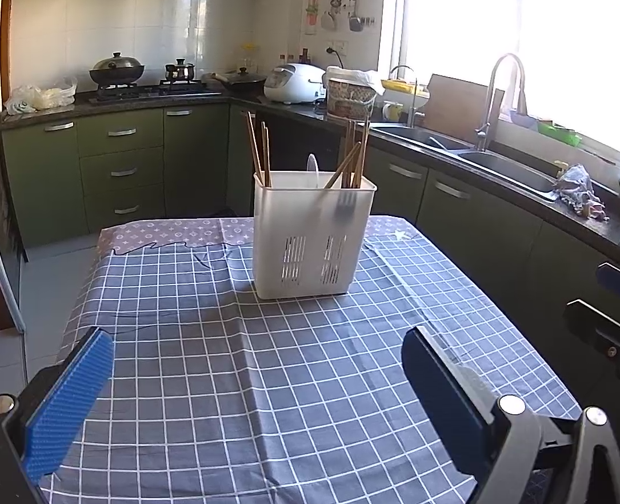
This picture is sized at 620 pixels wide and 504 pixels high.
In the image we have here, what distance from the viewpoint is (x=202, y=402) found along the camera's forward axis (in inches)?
12.03

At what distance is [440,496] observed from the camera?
9.55 inches

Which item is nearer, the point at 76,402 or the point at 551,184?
the point at 76,402

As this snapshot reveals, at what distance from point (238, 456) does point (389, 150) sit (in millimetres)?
1061

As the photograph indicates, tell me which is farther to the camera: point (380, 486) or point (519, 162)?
point (519, 162)

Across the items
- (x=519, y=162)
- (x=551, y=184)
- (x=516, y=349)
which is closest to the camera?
(x=516, y=349)

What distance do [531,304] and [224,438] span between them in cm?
91.4

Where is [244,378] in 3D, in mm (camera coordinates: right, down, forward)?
(-63, 130, 339)

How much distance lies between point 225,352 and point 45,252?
177.0cm

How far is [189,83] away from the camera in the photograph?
1.840m

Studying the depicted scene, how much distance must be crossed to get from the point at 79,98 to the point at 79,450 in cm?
199.8

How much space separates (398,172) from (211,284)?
0.847 m

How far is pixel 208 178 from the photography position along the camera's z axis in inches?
78.54

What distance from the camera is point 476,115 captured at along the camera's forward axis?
131.7 cm

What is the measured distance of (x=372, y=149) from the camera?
3.889 ft

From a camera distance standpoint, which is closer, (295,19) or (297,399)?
(297,399)

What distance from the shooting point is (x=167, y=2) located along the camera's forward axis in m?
1.725

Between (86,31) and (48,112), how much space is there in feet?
2.308

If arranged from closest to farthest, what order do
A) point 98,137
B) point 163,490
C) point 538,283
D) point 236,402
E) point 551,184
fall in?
point 163,490, point 236,402, point 538,283, point 551,184, point 98,137

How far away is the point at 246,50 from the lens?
2206mm

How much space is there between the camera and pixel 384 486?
0.252m

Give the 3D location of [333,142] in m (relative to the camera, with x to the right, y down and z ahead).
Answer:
(0.098, -0.423, 1.325)

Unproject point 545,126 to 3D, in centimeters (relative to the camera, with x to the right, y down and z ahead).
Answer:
(98.8, -48.4, 113.5)
